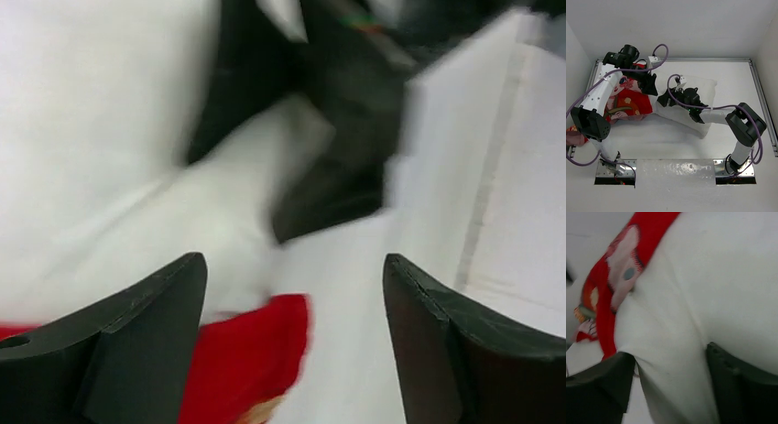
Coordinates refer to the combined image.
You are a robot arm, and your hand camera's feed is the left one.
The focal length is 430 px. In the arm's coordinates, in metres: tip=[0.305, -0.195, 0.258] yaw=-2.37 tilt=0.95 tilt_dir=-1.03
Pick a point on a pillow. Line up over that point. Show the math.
Pillow: pixel (64, 110)
Going straight down, the gripper lands at: (216, 236)
Gap right in the picture ≈ -0.123 m
Gap up in the picture ≈ 0.103 m
Picture right, in the arm's axes = (cos(yaw), sin(yaw)) = (cos(-2.37), sin(-2.37)) = (-0.717, -0.697)
Picture up, in the arm's axes = (-sin(yaw), cos(yaw)) = (0.697, -0.717)
Move = gap right · picture right + gap up · picture up = -0.123 · (-0.717, -0.697) + 0.103 · (0.697, -0.717) = (0.160, 0.012) m
Target = tip + move = (0.305, -0.195) + (0.160, 0.012) = (0.465, -0.183) m
Length of the move = √(0.160² + 0.012²) = 0.160 m
Lined up to begin with (within 0.02 m)? 0.160 ≥ 0.02, so no
